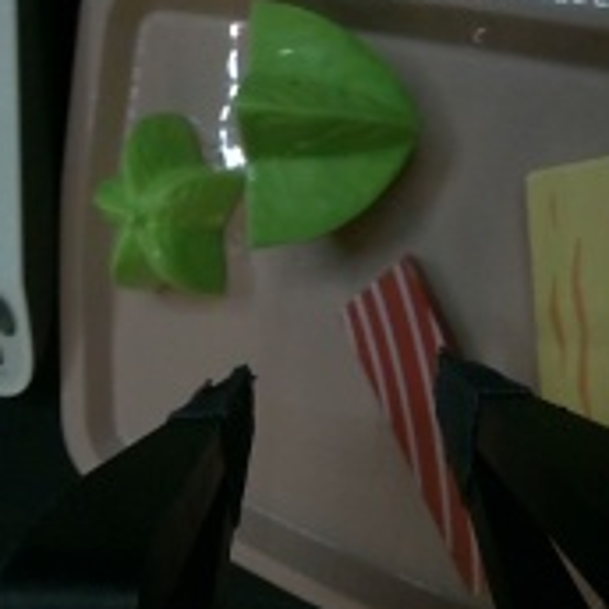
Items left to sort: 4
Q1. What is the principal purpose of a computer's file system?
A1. A file system organises how data is stored on and retrieved from a storage device.

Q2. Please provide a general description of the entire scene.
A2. The photo shows a dimly lit, pinkish-brown tray viewed from above, with two dark gripper fingers entering from the bottom. On the tray are two bright green lobed pieces, a red strip with pale stripes, and a yellow piece with orange streaks at the right edge. Part of a white object is visible at the left edge against a dark background.

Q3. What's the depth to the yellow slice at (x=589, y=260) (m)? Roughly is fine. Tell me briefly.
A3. Approximately 0.17 metres.

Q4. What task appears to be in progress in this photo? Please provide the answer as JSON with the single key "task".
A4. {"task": "using a gripper to pick up or place an item"}

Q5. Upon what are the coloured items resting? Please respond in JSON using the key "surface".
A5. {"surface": "a light pinkish-brown tray with a raised rim"}

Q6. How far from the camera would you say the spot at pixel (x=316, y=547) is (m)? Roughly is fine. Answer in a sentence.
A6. The camera is 0.23 metres from the spot at pixel (x=316, y=547).

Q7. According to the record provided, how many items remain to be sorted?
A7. There are 4 items left to sort.

